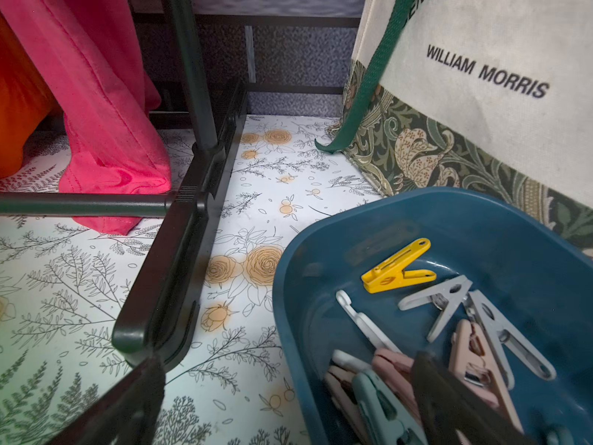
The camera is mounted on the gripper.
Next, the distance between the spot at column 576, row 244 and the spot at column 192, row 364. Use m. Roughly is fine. 0.24
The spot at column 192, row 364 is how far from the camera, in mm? 158
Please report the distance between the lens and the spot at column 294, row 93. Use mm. 426
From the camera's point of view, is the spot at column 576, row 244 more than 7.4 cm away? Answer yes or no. Yes
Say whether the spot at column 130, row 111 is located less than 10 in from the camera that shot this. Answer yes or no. Yes
